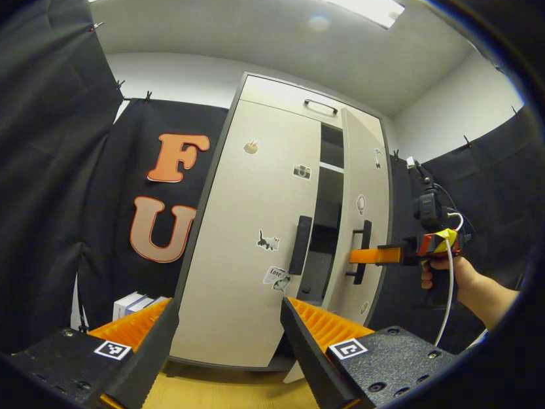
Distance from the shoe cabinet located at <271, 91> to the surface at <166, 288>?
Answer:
101.2 cm.
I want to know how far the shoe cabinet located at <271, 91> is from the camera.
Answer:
58.7 cm.
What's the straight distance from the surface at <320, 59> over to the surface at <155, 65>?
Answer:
211.8 cm.
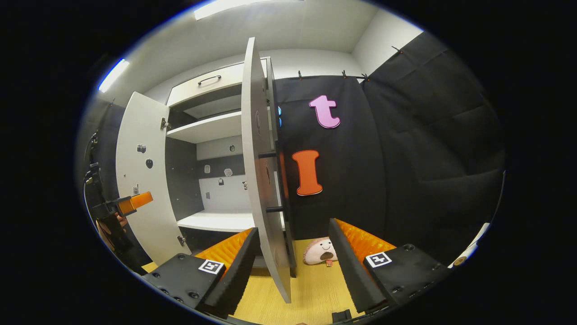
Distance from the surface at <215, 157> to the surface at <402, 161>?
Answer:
63.9 cm.
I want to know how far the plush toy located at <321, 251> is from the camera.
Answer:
32.2 cm.
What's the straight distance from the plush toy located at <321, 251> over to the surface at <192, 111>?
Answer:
58.2 cm.
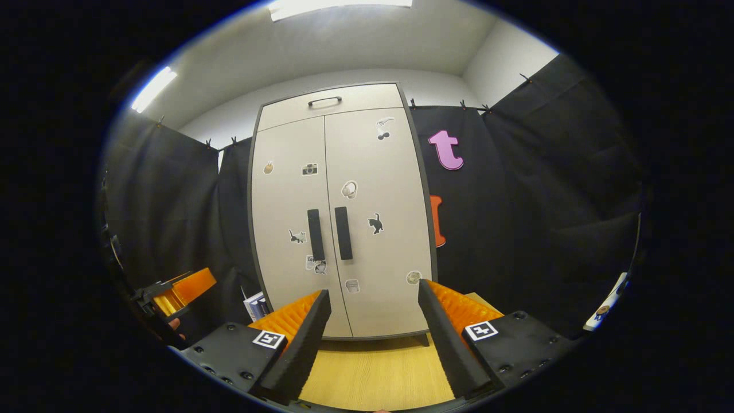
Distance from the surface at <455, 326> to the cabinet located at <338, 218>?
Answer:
40.4 cm.
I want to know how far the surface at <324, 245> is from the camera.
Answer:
46.2 cm.
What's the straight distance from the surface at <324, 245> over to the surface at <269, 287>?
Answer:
25.0 cm.
